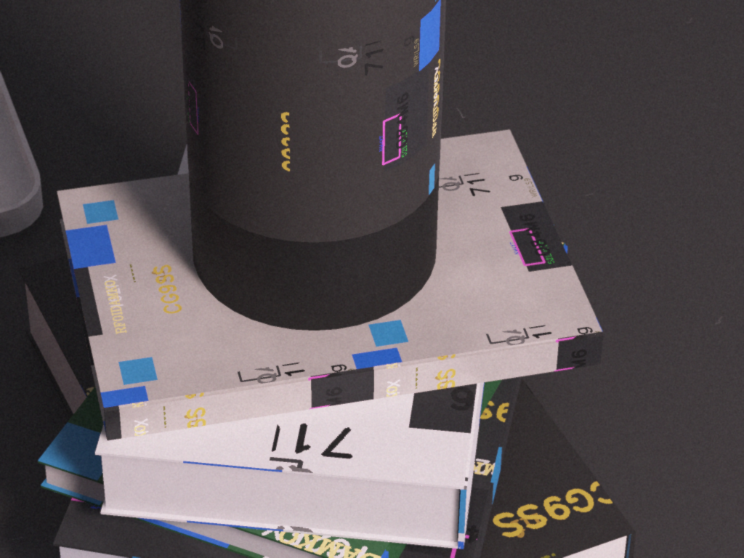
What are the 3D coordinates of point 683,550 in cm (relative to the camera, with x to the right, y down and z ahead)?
(11.7, 10.2, 88.8)

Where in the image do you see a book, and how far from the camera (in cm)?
(252,368), 80.8 cm

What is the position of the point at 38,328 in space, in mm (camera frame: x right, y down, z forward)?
(-135, 20, 958)

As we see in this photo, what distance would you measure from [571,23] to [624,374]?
9.79 inches

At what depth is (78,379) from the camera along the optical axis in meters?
0.905

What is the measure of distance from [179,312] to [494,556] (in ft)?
0.461

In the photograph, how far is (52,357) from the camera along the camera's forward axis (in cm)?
94.7

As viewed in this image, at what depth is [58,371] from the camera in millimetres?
943

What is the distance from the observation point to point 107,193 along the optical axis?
879 mm

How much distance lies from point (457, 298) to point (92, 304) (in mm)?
128

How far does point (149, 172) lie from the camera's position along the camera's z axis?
41.63 inches

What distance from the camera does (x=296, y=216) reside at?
79.0 centimetres

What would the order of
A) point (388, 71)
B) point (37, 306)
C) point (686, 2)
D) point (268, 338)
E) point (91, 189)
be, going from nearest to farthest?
point (388, 71) → point (268, 338) → point (91, 189) → point (37, 306) → point (686, 2)

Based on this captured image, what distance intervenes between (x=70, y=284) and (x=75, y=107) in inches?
6.64

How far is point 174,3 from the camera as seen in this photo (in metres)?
1.158

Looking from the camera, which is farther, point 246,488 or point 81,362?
point 81,362

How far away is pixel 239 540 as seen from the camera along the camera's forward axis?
2.689ft

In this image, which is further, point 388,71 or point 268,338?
point 268,338
